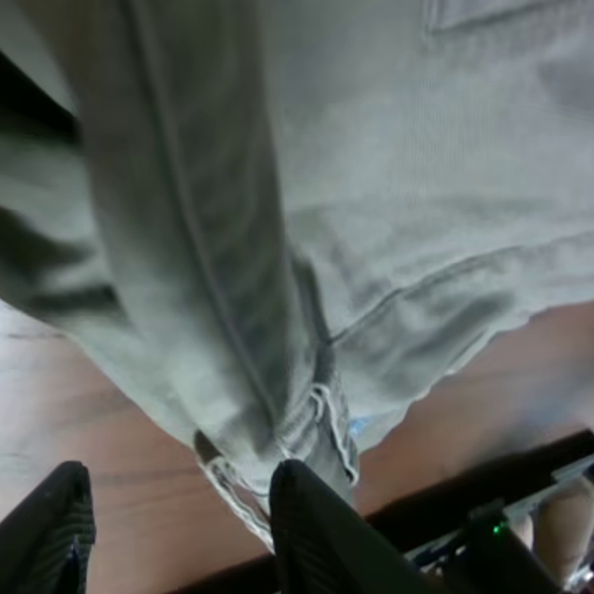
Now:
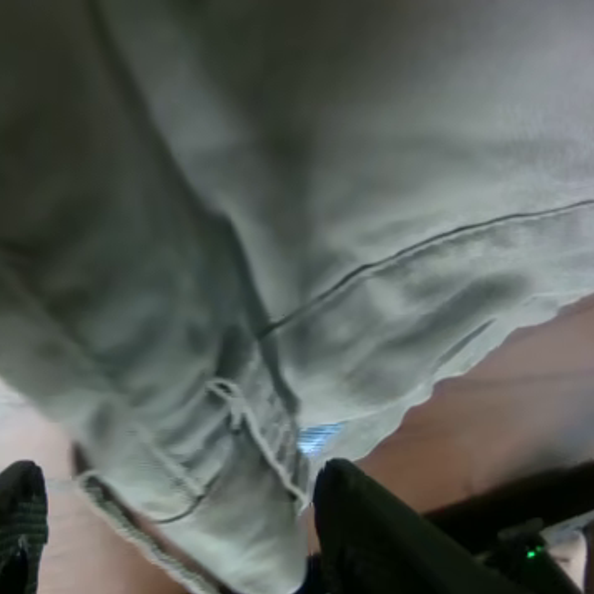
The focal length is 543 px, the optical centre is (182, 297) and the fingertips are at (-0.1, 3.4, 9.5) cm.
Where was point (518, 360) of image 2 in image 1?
[494, 358]
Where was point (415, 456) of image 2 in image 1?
[404, 445]
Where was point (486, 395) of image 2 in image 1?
[467, 389]
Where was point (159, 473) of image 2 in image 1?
[275, 456]
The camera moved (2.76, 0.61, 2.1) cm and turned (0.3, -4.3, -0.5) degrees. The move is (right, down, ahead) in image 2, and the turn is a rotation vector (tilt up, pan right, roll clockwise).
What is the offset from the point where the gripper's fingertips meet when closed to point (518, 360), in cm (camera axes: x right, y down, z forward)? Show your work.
Match in image 1: (494, 358)
Lens distortion: small
Without the rotation = (494, 358) rotated by (-0.3, 4.3, 0.5) degrees = (550, 367)
Shift in x = 550 - 518 = 32 px
Pixels from centre = 550 - 182 = 368 px
Depth = (focal length × move right - pixels from centre × move ahead) / shift = (543 × 2.76 - 368 × 2.1) / 32 = (1498.68 - 772.8) / 32 = 725.88 / 32 = 22.7 cm
Right of the camera ≈ 14.2 cm
Down from the camera ≈ 2.7 cm
Offset = (right, down, depth) - fingertips = (14.2, 2.7, 22.7) - (-0.1, 3.4, 9.5) = (14.3, -0.7, 13.2) cm
Would closing now pinch that exact spot? no
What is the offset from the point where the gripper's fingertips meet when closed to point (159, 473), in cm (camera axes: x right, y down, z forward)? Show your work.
Match in image 1: (275, 456)
Lens distortion: small
Without the rotation = (275, 456) rotated by (-0.3, 4.3, 0.5) degrees = (316, 463)
Shift in x = 316 - 159 = 157 px
Pixels from centre = 316 - 182 = 134 px
Depth = (focal length × move right - pixels from centre × move ahead) / shift = (543 × 2.76 - 134 × 2.1) / 157 = (1498.68 - 281.4) / 157 = 1217.28 / 157 = 7.8 cm
Right of the camera = (x - centre x) × depth / focal length = (159 - 182) × 7.8 / 543 = -0.3 cm
Down from the camera = (y - centre y) × depth / focal length = (473 - 297) × 7.8 / 543 = 2.5 cm
Offset = (right, down, depth) - fingertips = (-0.3, 2.5, 7.8) - (-0.1, 3.4, 9.5) = (-0.2, -0.9, -1.7) cm
Would closing now pinch that exact spot? maybe
